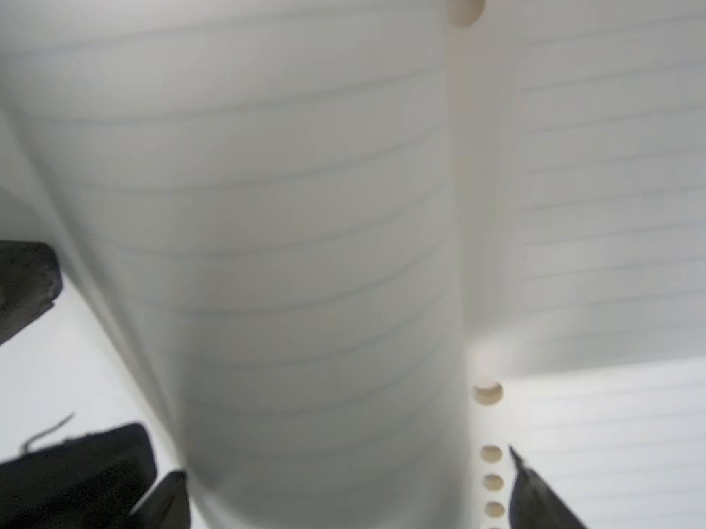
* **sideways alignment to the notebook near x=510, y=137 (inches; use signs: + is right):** 1.3
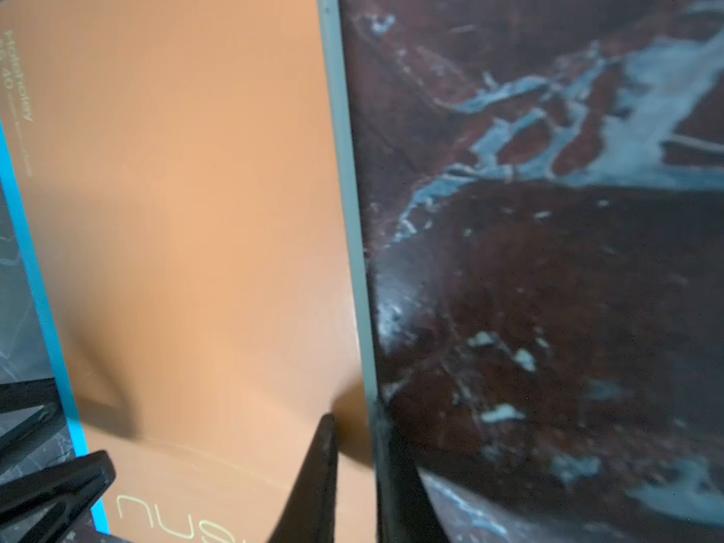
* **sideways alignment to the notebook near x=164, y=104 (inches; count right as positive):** -2.2
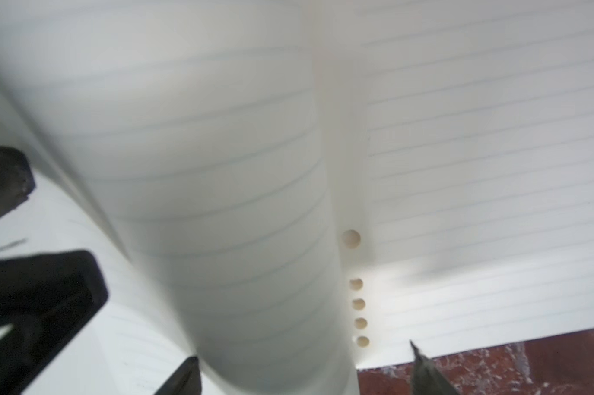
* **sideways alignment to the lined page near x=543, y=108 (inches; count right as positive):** 3.1
